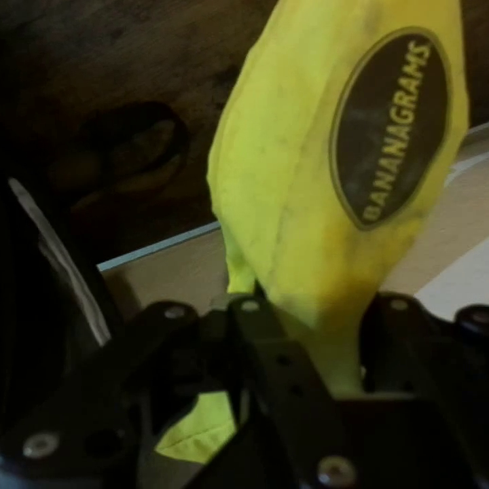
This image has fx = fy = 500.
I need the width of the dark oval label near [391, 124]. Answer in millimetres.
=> 28 millimetres
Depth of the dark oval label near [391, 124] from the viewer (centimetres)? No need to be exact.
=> 12 centimetres
